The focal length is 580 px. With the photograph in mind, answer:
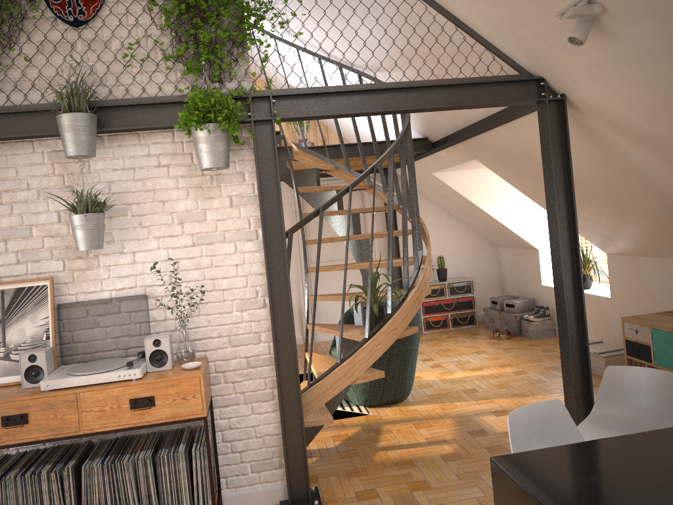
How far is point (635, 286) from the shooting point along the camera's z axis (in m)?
5.74

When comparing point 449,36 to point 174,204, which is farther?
point 449,36

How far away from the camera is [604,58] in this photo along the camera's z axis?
3235mm

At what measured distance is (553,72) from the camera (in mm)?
3654

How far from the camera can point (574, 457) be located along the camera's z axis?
1755 millimetres

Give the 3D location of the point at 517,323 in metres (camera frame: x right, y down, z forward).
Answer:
(2.33, 1.24, 7.50)

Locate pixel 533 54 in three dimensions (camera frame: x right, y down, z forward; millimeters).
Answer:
(1223, -1073, 3618)

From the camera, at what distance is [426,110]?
3720 mm

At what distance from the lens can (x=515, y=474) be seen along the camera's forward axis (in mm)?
1681

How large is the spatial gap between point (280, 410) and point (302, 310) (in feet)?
15.9

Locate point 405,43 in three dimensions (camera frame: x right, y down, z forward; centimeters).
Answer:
(54, -143, 453)

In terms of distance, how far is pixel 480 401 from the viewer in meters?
5.12

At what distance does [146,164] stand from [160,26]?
2.66 feet

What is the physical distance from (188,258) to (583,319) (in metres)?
2.58

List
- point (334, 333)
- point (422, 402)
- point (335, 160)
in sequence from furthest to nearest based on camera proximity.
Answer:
point (335, 160) → point (422, 402) → point (334, 333)

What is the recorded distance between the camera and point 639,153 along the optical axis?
392cm

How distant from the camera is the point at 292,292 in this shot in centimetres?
835

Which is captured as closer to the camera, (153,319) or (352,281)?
(153,319)

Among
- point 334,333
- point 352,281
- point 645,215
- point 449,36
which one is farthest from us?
point 352,281

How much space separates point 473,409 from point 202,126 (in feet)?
10.9

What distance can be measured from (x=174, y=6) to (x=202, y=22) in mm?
180

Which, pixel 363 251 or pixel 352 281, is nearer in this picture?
pixel 363 251

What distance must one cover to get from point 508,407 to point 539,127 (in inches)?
94.8
